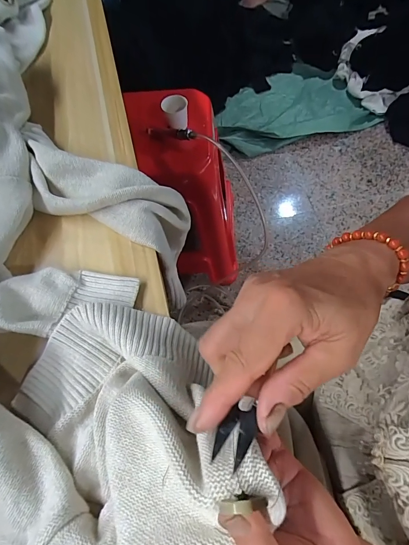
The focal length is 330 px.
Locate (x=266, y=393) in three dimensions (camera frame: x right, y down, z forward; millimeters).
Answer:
(35, 67, 183)

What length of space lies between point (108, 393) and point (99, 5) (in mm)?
701

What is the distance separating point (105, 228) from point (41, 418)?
21.6cm

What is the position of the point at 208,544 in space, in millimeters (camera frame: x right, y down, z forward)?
(3, 161, 201)

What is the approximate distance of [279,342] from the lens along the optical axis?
17.9cm

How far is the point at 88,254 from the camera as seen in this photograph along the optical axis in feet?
1.326

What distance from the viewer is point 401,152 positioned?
4.402 ft

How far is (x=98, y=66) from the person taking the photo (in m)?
0.532

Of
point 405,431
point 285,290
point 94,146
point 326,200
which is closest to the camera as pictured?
point 285,290

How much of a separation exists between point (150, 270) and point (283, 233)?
0.911 m

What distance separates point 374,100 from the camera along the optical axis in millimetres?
1452

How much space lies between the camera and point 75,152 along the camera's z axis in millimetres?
494

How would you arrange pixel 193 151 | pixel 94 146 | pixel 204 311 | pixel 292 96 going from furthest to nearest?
1. pixel 292 96
2. pixel 204 311
3. pixel 193 151
4. pixel 94 146

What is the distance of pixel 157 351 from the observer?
0.990 ft

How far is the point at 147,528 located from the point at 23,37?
0.747 metres

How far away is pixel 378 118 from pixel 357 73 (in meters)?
0.251

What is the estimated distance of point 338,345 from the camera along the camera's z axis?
0.185 m

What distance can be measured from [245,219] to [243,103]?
646 mm

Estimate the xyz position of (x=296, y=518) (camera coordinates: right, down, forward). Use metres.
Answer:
(0.062, 0.164, 0.224)

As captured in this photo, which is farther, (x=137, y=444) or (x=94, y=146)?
(x=94, y=146)

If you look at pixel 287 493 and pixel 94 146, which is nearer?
pixel 287 493

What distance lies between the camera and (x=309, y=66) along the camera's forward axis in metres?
1.580

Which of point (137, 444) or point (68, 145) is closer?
point (137, 444)
